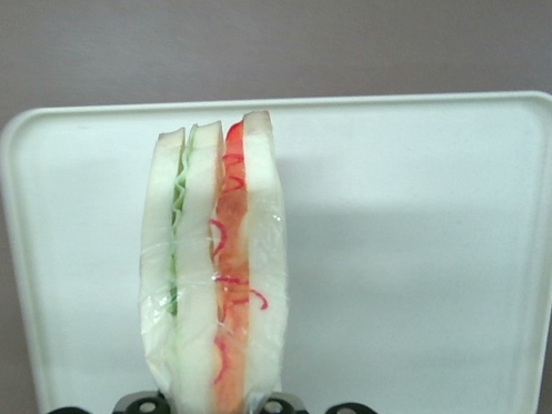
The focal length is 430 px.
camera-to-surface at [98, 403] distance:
31 cm
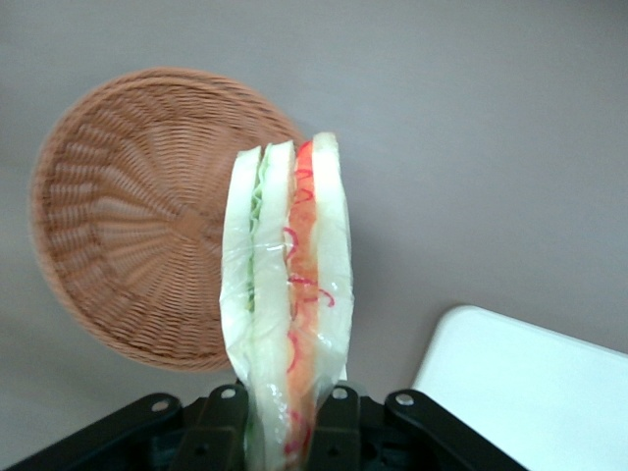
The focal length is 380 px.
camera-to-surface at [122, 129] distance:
38 cm
